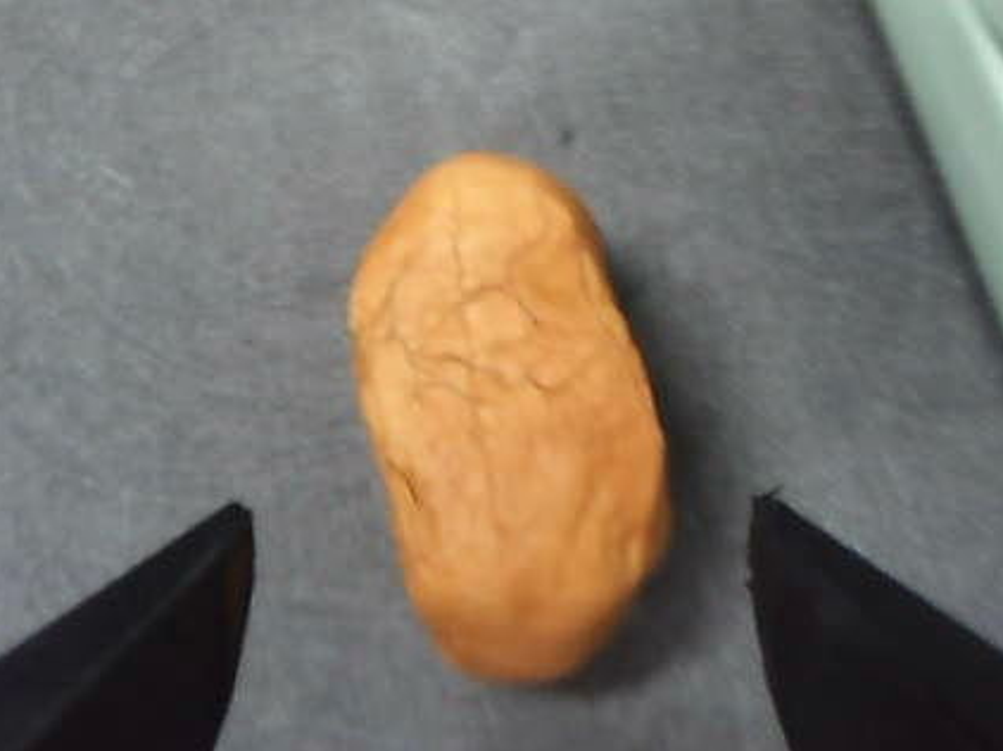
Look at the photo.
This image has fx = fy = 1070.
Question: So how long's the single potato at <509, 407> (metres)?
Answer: ~0.090 m

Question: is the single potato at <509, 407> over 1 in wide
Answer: yes

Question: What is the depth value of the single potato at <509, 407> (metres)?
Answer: ~0.174 m

